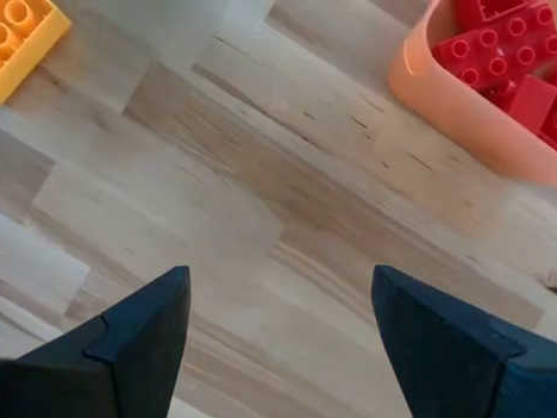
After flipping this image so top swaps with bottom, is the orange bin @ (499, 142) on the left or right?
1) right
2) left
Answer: 1) right
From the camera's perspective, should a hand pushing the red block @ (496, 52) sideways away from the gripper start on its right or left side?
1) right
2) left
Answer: 2) left
